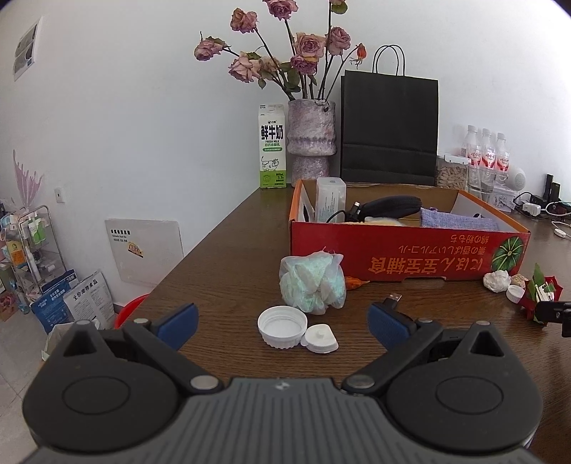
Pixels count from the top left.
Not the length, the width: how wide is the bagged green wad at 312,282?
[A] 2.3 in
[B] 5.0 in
A
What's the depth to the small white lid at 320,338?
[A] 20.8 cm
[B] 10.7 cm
A
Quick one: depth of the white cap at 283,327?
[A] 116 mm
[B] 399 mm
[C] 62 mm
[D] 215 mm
D
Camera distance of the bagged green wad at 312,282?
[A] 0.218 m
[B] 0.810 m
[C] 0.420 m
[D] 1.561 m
A
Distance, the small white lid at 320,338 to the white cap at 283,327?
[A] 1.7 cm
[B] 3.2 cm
B
